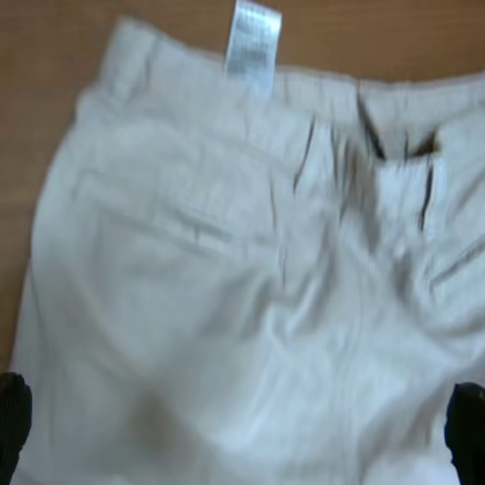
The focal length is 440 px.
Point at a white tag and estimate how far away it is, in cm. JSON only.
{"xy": [256, 26], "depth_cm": 32.9}
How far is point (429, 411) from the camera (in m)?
0.329
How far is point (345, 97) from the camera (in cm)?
34.1
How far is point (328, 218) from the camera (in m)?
0.326
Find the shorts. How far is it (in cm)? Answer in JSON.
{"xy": [330, 248], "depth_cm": 32.3}
